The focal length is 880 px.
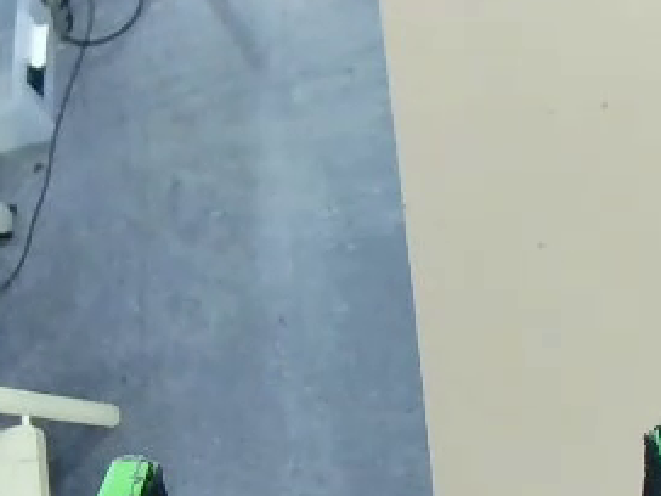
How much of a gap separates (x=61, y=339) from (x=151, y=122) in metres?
0.453

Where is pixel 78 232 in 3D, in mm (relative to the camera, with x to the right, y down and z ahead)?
(-484, -29, 1649)

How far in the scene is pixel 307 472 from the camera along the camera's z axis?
1373mm

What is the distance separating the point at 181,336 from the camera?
4.956ft

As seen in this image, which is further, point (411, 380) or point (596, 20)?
point (411, 380)

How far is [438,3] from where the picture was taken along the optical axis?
56.0 cm

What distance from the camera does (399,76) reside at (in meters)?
0.550

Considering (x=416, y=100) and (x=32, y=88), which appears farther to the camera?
(x=32, y=88)

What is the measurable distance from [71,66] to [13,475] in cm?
90.0

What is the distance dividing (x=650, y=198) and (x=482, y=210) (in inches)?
3.85

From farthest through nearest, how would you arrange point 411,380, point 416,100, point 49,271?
point 49,271
point 411,380
point 416,100

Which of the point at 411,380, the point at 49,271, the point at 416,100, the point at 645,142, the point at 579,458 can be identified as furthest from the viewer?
the point at 49,271

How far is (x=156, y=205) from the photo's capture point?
161.6 cm

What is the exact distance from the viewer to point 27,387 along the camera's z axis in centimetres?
155.7

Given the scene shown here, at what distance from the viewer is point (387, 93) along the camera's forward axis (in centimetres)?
156.3

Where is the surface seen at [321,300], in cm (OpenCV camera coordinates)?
(-1.4, 8.7, 146.4)

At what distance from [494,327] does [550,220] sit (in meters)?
0.070

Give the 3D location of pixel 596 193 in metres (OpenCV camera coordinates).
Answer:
(0.153, -0.031, 0.490)

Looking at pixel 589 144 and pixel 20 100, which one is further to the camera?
pixel 20 100

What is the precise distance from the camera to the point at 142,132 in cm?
168.7

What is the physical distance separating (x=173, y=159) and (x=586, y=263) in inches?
49.56

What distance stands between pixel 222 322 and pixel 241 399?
0.468 ft

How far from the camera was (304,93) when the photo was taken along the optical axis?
1.611 meters
